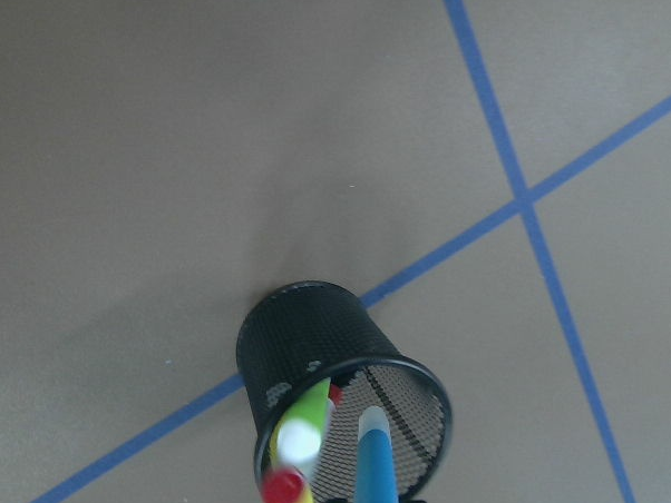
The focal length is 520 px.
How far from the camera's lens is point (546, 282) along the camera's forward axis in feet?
1.24

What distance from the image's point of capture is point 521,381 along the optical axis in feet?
1.31

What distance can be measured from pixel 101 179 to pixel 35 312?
81 mm

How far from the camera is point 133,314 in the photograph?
29.5 cm

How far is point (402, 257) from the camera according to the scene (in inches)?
13.25

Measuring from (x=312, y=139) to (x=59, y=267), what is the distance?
0.15 metres

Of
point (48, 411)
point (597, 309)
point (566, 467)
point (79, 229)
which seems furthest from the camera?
point (566, 467)

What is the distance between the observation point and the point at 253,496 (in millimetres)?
356

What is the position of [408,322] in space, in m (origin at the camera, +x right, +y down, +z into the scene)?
(0.050, 0.048, 0.352)

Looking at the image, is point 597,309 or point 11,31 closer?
point 11,31

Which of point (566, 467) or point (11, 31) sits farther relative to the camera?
point (566, 467)

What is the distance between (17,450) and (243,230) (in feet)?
0.60

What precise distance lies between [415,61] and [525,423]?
29.4 cm

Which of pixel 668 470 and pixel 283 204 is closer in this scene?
pixel 283 204

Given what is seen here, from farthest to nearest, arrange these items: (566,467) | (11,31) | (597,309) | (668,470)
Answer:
(668,470)
(566,467)
(597,309)
(11,31)

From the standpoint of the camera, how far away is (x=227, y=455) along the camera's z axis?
0.34 metres

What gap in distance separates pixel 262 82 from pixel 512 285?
22.1 cm

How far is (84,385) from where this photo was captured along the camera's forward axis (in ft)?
0.98

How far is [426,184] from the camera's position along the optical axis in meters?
0.33

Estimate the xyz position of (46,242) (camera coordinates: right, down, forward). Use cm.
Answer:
(-15.1, -0.5, 27.0)

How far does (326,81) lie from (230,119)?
0.06m

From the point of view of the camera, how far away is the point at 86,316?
0.29 m

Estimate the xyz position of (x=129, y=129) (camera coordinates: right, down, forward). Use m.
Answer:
(-0.106, -0.063, 0.267)
